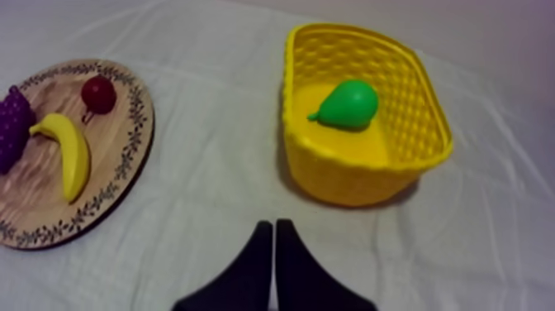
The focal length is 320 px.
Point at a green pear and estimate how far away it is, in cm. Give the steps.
Position in the image: (348, 110)
Edge pixels: (333, 126), (370, 86)
Apparent size = sqrt((370 - 333)^2 + (126 - 86)^2) = 54 px
True size: about 7.1 cm
Depth = focal length * true size / apparent size = 320 * 7.1 / 54 = 42.1 cm
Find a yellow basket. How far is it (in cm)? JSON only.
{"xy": [353, 168], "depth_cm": 26.6}
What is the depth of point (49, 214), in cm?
28.1
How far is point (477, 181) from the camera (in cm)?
40.0
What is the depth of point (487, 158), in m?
0.427
